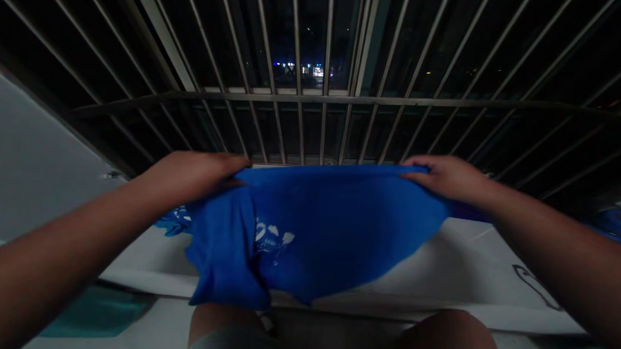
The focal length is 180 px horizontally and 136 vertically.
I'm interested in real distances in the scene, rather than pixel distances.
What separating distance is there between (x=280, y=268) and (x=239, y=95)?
2.608 ft

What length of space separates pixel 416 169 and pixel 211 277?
0.473m

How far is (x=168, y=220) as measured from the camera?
61.4 centimetres

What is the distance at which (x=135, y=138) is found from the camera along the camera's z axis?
621mm

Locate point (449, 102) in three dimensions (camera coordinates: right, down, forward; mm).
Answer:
(512, -351, 666)

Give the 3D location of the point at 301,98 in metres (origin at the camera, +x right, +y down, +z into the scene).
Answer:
(-0.034, -0.385, 0.713)

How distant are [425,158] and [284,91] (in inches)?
27.17

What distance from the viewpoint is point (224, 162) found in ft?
0.833

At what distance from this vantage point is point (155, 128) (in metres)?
0.687

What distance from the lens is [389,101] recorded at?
690mm

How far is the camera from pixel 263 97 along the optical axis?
2.363ft

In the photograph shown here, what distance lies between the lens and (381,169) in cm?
31.0

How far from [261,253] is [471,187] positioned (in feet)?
1.489

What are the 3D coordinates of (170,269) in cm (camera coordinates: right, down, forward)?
(-55.4, 49.5, 71.4)

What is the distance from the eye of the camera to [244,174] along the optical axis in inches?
11.57

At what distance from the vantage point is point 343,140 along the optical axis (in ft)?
2.850

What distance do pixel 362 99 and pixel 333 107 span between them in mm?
122

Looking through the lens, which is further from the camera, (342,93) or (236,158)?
(342,93)

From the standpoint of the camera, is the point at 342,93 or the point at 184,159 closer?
the point at 184,159

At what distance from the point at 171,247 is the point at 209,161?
624 millimetres
